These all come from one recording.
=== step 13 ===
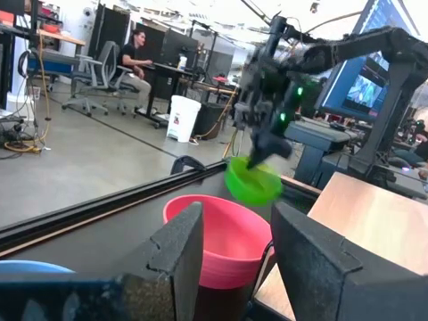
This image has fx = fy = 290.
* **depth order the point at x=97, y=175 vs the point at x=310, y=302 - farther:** point at x=97, y=175
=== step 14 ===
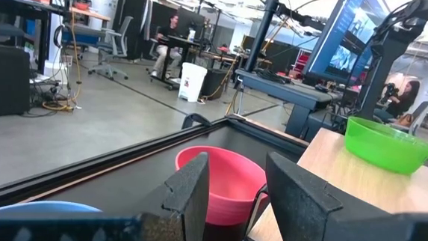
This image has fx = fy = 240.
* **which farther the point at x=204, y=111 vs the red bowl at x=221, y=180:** point at x=204, y=111
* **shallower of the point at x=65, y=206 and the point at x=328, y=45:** point at x=65, y=206
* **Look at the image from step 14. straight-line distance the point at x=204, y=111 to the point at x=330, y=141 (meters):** 3.4
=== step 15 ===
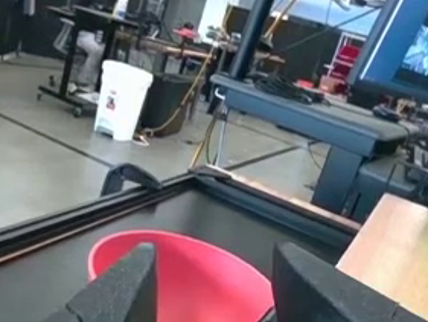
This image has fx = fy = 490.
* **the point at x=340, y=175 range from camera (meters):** 1.1
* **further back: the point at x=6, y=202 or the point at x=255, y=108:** point at x=6, y=202
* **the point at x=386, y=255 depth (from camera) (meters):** 0.3
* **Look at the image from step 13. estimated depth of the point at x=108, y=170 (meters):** 2.6
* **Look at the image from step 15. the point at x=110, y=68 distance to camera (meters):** 4.0
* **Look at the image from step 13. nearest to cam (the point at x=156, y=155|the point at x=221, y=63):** point at x=156, y=155
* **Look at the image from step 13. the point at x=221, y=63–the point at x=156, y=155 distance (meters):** 2.5
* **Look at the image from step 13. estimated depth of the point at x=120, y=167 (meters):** 2.8
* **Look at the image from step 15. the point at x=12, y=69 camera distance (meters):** 5.4
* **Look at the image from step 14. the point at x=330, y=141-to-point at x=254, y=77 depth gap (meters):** 0.7
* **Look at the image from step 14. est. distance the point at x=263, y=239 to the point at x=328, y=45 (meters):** 0.9
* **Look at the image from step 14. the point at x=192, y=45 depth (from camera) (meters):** 4.5
